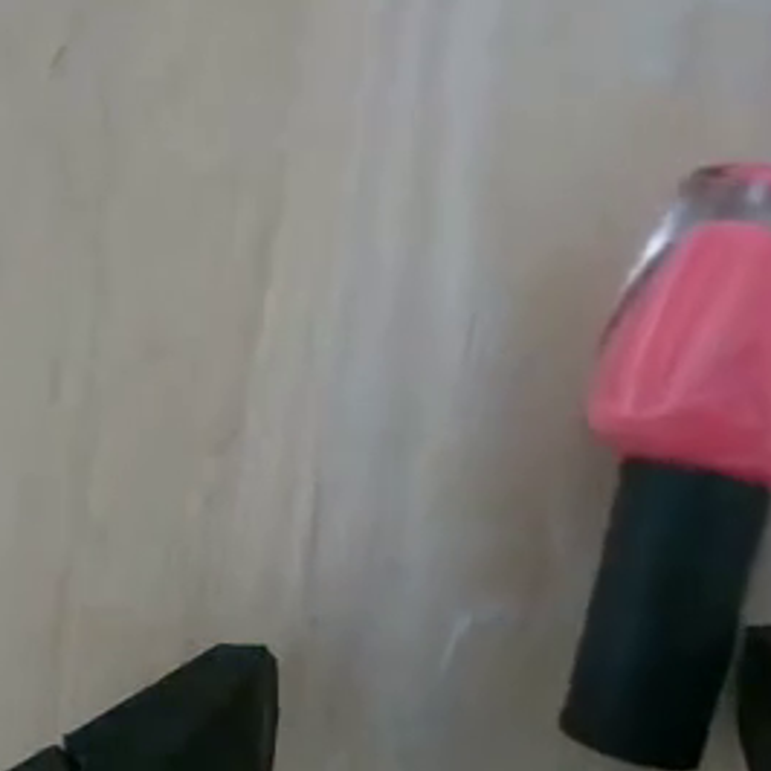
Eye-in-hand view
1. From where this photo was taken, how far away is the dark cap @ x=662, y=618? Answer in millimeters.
roughly 96 mm
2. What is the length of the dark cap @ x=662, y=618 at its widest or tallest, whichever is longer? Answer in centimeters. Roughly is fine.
roughly 3 cm
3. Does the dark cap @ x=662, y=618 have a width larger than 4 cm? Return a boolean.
false
